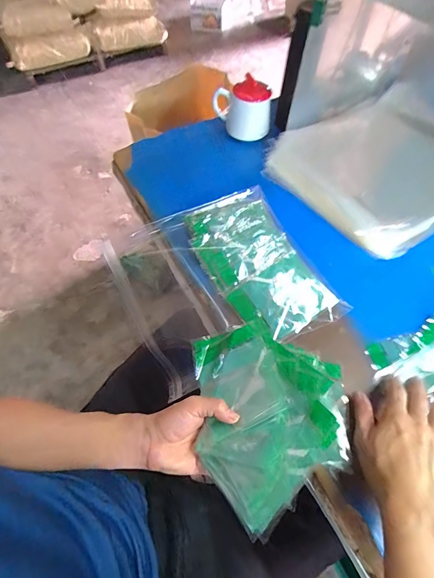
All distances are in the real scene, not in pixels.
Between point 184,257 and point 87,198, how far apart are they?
1.300m

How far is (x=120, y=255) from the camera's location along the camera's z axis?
136.5cm

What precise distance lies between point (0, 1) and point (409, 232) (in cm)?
247.0

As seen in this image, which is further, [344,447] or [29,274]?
[29,274]

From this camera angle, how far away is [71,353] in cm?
115.8

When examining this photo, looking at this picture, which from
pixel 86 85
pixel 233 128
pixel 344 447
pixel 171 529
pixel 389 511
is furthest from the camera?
pixel 86 85

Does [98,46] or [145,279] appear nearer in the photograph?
[145,279]

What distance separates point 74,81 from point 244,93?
1856 millimetres

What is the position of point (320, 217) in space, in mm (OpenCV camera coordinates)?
(196, -135, 568)

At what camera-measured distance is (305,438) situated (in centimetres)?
33.1

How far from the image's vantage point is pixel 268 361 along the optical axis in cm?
40.0

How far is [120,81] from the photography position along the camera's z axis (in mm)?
1766

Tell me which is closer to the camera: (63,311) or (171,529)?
(171,529)

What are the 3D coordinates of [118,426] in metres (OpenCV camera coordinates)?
(-0.121, 0.168, 0.370)

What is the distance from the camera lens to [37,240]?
1446 millimetres

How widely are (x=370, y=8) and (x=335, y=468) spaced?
92.3 cm

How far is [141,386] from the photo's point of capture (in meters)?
0.807

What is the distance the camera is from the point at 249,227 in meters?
0.517

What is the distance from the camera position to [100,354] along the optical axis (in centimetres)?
118.3

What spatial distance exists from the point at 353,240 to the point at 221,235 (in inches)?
9.56

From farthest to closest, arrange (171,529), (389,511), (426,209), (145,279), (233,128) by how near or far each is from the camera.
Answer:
(145,279) > (426,209) > (233,128) > (171,529) > (389,511)

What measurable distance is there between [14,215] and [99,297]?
662mm

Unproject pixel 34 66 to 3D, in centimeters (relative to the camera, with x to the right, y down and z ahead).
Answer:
(-117.6, -143.8, 194.6)
